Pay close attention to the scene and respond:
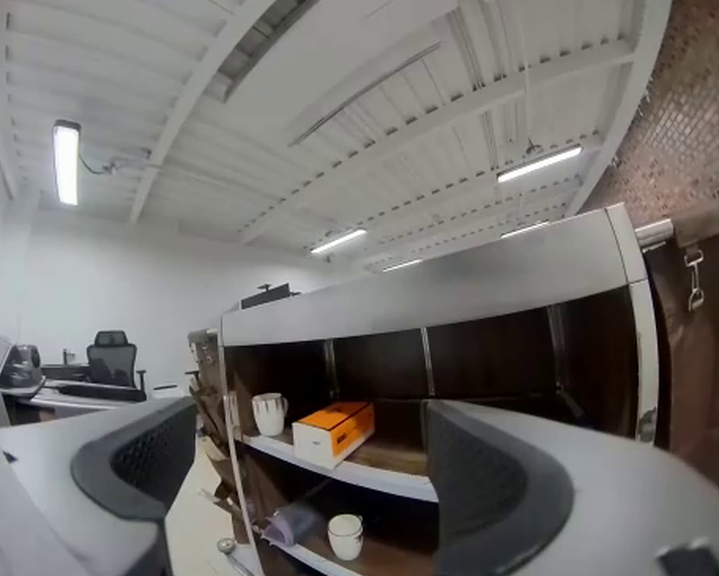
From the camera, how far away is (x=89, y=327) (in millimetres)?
1724

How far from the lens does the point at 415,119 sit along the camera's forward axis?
223.4 cm

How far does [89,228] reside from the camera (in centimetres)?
182.5

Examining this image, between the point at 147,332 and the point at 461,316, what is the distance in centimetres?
360.5

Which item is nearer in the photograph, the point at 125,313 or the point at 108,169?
the point at 108,169

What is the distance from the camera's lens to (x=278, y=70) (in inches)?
43.74

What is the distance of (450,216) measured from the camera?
5030mm

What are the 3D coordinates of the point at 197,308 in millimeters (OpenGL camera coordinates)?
(-2409, -332, -3048)

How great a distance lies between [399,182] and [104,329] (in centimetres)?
458.8

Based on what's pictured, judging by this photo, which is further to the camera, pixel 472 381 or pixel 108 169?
pixel 108 169

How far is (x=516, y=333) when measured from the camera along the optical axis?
1.934 ft

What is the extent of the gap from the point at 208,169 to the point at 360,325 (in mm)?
2826

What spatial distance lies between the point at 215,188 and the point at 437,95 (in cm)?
274.1

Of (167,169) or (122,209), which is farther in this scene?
(122,209)

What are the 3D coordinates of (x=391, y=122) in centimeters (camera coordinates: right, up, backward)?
(40.1, 171.8, -222.3)

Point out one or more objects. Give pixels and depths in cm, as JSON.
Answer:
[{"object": "orange-and-white box", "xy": [330, 431], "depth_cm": 36.5}, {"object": "white cup", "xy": [267, 414], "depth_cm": 49.9}]

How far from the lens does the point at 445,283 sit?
0.273m

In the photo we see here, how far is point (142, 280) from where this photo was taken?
2401 millimetres
